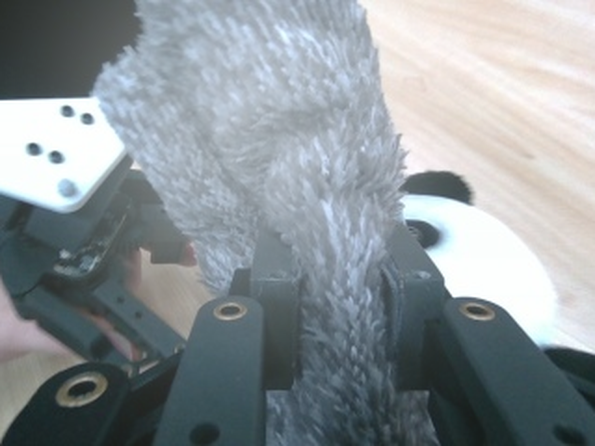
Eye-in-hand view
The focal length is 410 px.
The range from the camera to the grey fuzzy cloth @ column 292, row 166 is 7.9 centimeters.
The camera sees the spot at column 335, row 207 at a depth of 7.9 centimeters.
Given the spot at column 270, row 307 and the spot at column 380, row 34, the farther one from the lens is the spot at column 380, row 34.
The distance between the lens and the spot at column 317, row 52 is 7.3 centimeters.
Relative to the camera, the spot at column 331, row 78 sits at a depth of 7.4 centimeters.
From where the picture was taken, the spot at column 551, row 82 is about 28.1 centimeters away.
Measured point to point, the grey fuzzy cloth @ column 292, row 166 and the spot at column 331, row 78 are 1.8 centimeters apart.
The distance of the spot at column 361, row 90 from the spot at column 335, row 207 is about 2.3 centimeters.
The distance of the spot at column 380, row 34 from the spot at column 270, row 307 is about 32.9 centimeters.
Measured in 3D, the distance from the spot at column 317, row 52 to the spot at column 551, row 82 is 28.0 centimeters.
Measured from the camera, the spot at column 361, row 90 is 7.8 centimeters away.
